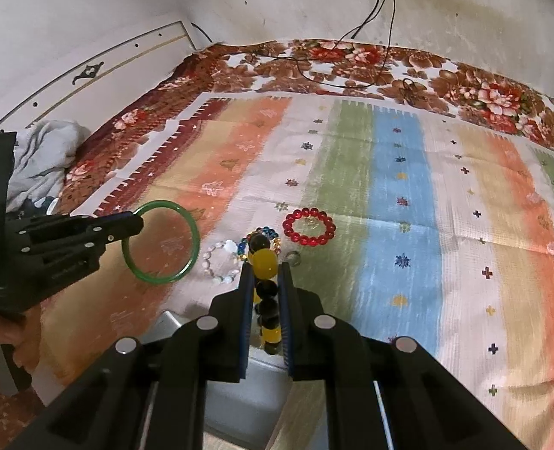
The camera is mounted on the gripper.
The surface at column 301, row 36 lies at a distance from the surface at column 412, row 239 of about 98.8 centimetres.
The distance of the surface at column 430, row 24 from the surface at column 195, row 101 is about 92.1 centimetres.
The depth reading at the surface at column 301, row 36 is 90.3 centimetres.
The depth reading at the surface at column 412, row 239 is 34.6 centimetres.
